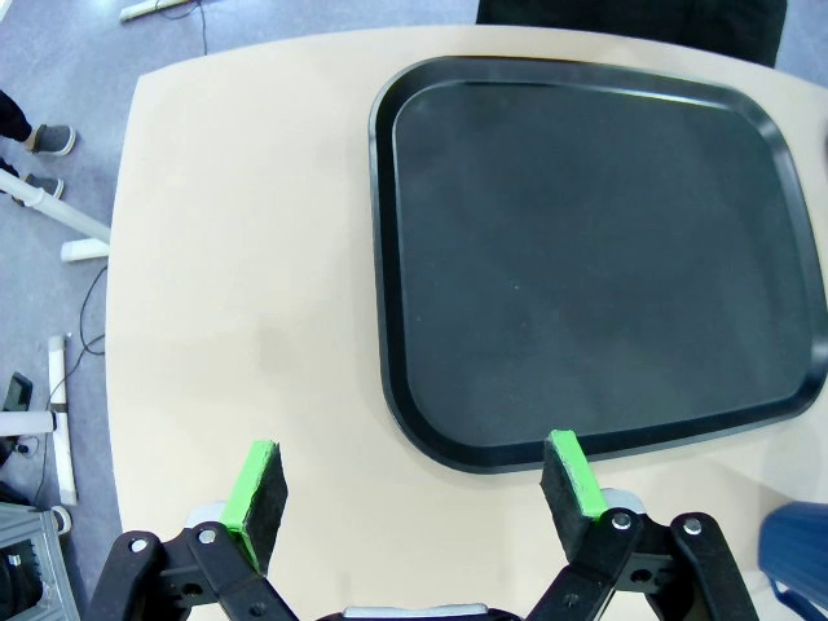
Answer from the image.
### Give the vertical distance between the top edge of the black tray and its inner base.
1.1 cm

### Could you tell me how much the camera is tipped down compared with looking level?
81°

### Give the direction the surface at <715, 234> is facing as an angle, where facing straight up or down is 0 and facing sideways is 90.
0°

